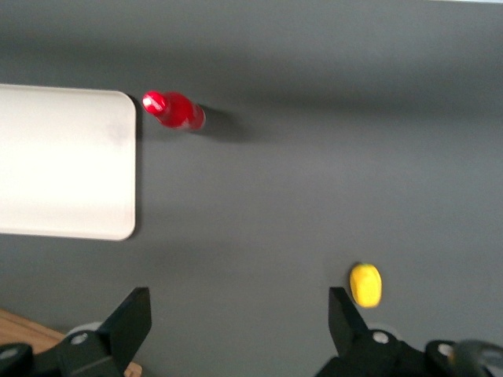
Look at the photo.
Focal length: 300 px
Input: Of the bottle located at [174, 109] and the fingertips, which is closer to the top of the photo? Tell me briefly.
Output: The bottle located at [174, 109] is nearer the top of the photo than the fingertips.
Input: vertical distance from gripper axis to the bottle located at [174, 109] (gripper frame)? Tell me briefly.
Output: 125 millimetres up relative to the gripper axis.
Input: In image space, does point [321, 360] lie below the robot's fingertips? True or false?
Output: True.
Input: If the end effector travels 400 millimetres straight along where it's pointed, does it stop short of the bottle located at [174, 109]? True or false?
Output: False
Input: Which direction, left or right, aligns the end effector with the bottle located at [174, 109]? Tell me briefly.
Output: The bottle located at [174, 109]? left.
